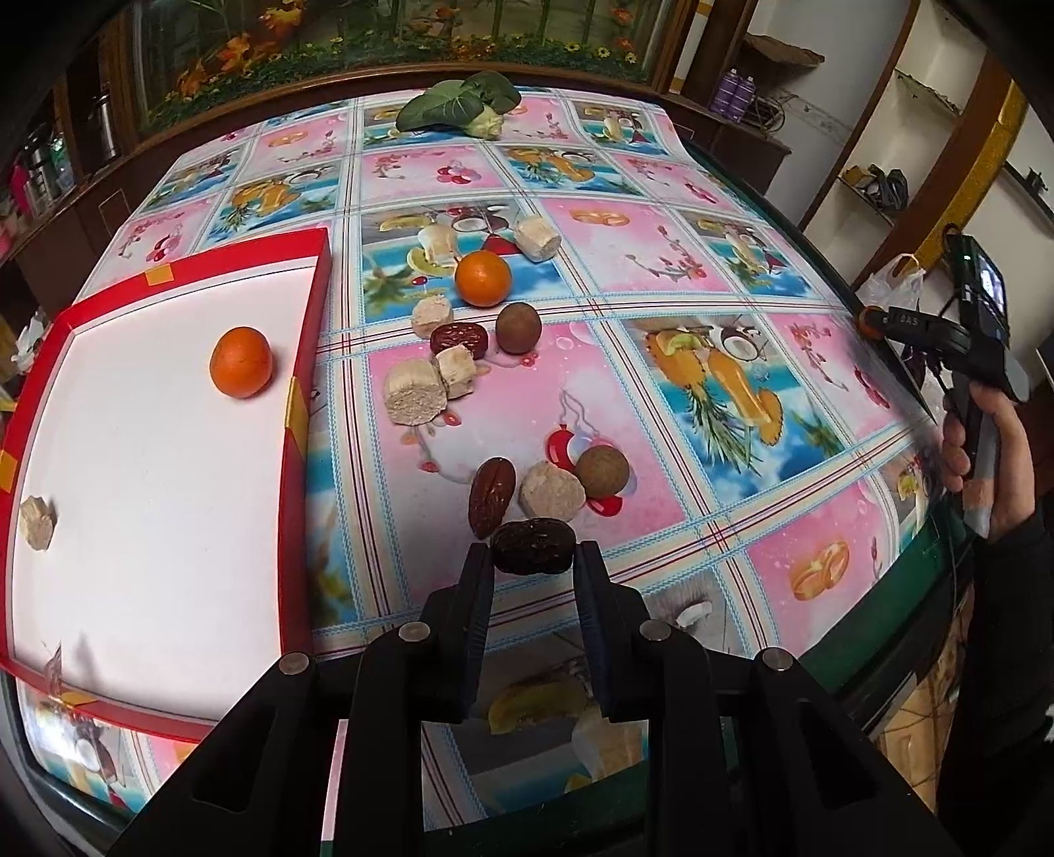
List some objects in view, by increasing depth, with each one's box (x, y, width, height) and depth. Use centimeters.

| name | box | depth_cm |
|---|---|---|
| orange fruit | [209, 327, 64, 71] | 14.2 |
| brown round nut | [468, 458, 48, 81] | 15.1 |
| beige dried root piece | [384, 359, 63, 67] | 15.9 |
| brown round nut | [574, 446, 56, 53] | 16.0 |
| brown round nut | [430, 322, 59, 38] | 18.5 |
| brown round nut | [495, 302, 47, 53] | 18.9 |
| orange fruit | [454, 249, 58, 59] | 19.8 |
| beige dried root piece | [514, 216, 48, 46] | 22.9 |

